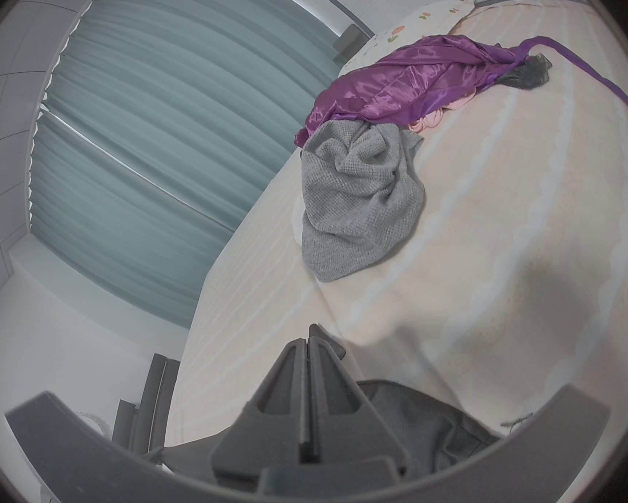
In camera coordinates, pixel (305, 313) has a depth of 238 millimetres.
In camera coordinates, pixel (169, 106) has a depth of 851 millimetres.
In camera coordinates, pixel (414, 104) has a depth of 217 millimetres.
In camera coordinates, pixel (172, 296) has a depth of 1759 millimetres.
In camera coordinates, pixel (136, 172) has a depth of 1010 millimetres.
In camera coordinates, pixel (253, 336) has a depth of 307 millimetres.
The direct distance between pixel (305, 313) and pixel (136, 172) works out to 1701 millimetres.
